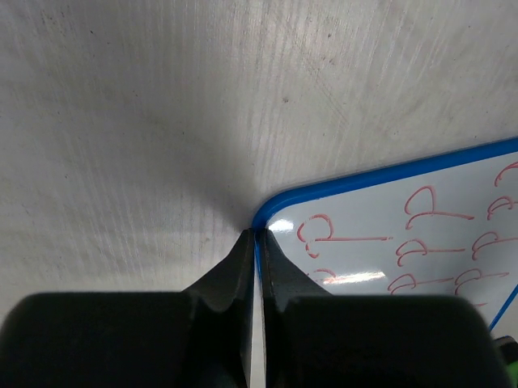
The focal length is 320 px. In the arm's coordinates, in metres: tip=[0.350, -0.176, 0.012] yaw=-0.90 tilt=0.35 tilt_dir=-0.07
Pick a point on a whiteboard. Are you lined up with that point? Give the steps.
Whiteboard: at (429, 225)
Where the gripper would land: (247, 229)
Gap right in the picture ≈ 0.109 m
Gap up in the picture ≈ -0.019 m
Picture right, in the arm's axes = (cos(yaw), sin(yaw)) = (cos(-0.90), sin(-0.90)) = (0.622, -0.783)
Picture up, in the arm's axes = (-sin(yaw), cos(yaw)) = (0.783, 0.622)
Move = gap right × picture right + gap up × picture up = 0.109 × (0.622, -0.783) + (-0.019) × (0.783, 0.622) = (0.053, -0.097) m
New position = tip + move = (0.350, -0.176) + (0.053, -0.097) = (0.403, -0.273) m
Distance to move = √(0.053² + (-0.097)²) = 0.111 m
Lined up (within 0.02 m)? 0.111 ≥ 0.02, so no
